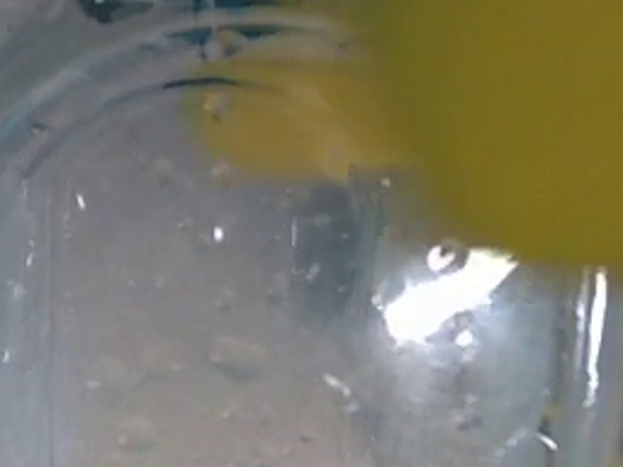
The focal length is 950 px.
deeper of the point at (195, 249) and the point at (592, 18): point at (195, 249)
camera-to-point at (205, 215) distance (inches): 2.5
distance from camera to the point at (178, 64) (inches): 2.4
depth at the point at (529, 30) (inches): 1.7
